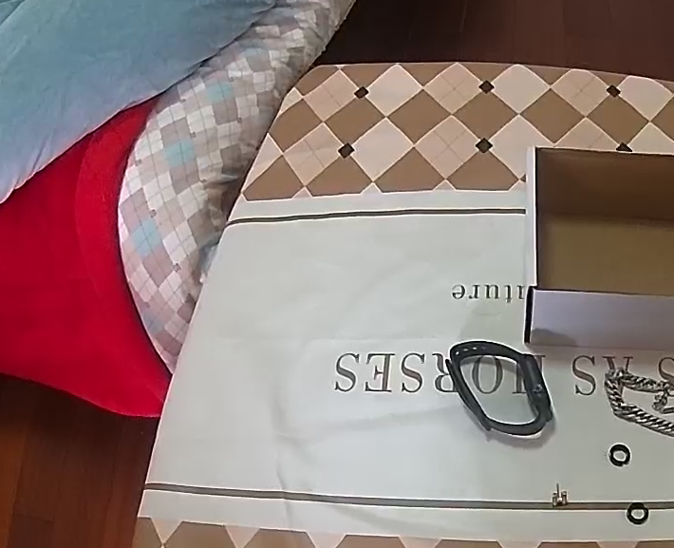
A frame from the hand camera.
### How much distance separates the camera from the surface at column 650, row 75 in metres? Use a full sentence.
The surface at column 650, row 75 sits 1.158 meters from the camera.

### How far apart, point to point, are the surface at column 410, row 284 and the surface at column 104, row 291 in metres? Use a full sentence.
Between the surface at column 410, row 284 and the surface at column 104, row 291, the distance is 0.313 meters.

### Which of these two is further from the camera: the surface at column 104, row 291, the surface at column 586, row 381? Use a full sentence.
Comparing the surface at column 104, row 291 with the surface at column 586, row 381, the object at greater depth is the surface at column 104, row 291.

